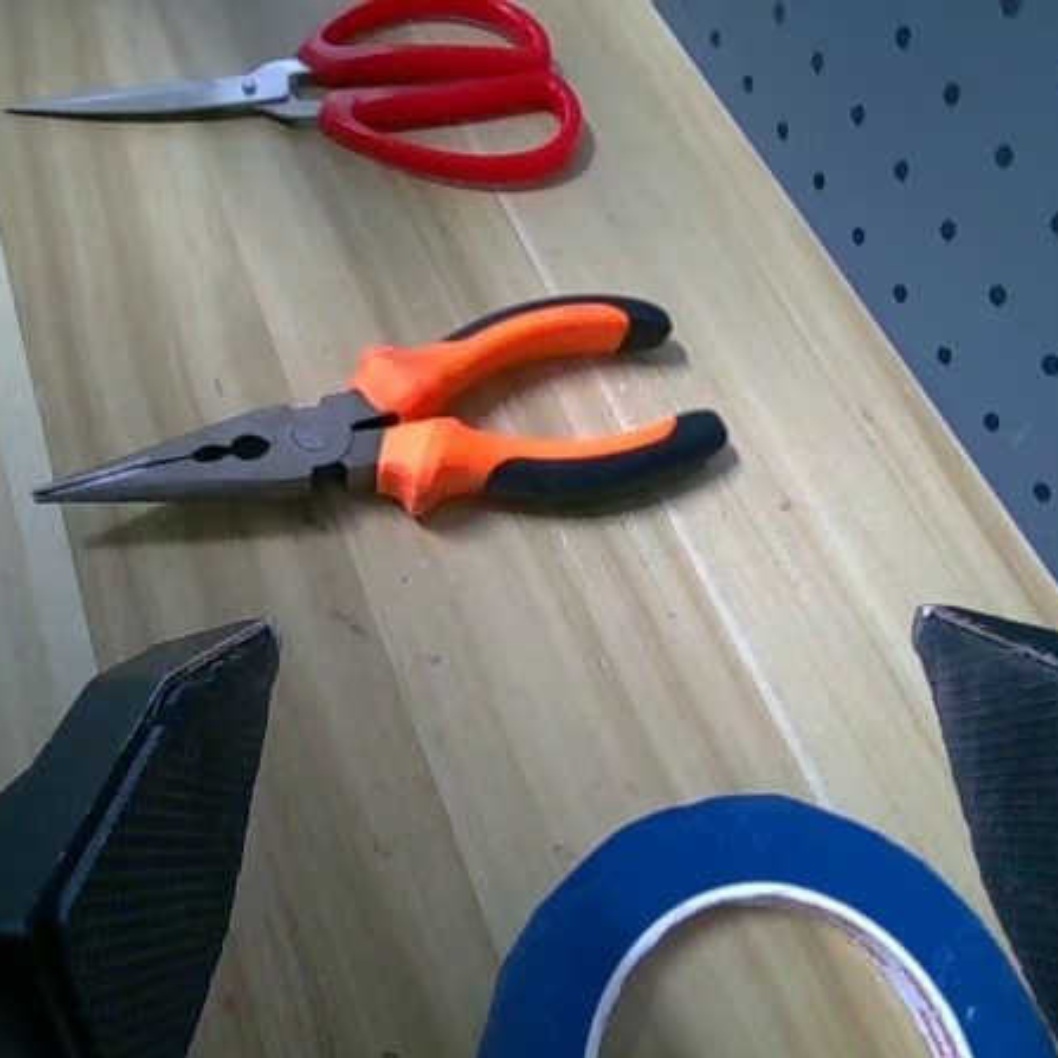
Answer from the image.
Were this image turned on its side counterclockwise, would the handle be shown above or below the tape?
Below
Does moving the handle a short way to the left in the image take it farther from the tape?
Yes
If the photo is rotated 90 degrees clockwise, which ends up farther left: the handle or the tape?
The tape
If the image were displayed upside down on a monitor, which of the tape or the handle would a viewer see further up the screen?
The tape
